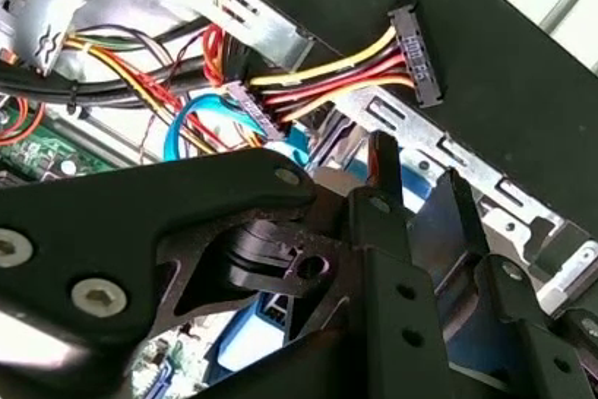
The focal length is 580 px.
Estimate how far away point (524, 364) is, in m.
0.094
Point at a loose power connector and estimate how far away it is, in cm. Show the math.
Pixel: (415, 47)
Opposite edges: (401, 6), (430, 106)
Span in the image = √((430 − 401)² + (106 − 6)²) = 104 px
True span ≈ 2.4 cm
Depth = focal length × true span / span in the image = 580 × 2.4 / 104 = 13.4 cm
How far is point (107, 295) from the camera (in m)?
0.070
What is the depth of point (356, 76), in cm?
14.7
